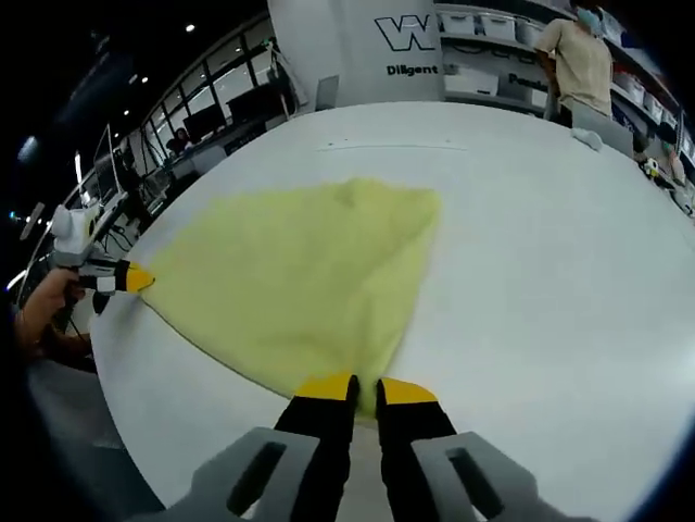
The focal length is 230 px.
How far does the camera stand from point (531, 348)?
0.110 metres

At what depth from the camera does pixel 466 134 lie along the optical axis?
1.220 feet

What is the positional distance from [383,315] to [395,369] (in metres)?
0.034

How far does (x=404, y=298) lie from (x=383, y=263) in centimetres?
3.1

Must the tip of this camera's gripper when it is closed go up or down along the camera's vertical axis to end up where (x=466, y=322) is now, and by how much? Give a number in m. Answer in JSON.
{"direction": "up", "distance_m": 0.023}

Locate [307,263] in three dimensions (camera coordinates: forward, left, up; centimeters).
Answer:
(18.3, 4.2, 0.7)

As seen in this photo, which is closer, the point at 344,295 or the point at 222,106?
the point at 344,295

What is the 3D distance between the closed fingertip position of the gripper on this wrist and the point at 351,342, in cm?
2.2

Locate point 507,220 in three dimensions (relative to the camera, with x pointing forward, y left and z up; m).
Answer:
(0.188, -0.145, 0.052)

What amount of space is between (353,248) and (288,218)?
0.323ft

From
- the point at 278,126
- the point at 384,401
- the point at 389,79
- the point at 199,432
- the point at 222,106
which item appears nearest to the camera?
the point at 384,401

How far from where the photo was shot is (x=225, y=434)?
4.13 inches

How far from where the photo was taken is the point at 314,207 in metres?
0.238

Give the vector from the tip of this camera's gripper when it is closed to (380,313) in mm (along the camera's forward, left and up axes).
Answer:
(12, -1, 30)

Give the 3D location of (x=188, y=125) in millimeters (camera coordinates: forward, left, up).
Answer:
(1661, 1979, 1692)

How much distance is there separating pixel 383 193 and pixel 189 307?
235mm

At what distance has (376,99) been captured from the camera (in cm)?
198.8

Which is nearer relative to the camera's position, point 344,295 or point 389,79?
point 344,295

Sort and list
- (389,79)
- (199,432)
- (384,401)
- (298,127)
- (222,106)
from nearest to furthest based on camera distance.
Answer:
(384,401) < (199,432) < (298,127) < (389,79) < (222,106)

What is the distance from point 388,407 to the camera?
0.080 metres

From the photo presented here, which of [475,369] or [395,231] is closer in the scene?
[475,369]

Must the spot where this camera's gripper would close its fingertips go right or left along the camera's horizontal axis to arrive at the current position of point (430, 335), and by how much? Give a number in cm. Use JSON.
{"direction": "right", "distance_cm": 3.2}

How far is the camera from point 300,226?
21.9 cm

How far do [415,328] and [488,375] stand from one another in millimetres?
55

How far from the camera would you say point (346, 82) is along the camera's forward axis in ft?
6.190

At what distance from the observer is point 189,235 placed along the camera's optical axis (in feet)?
0.942

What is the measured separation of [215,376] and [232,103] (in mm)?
4096
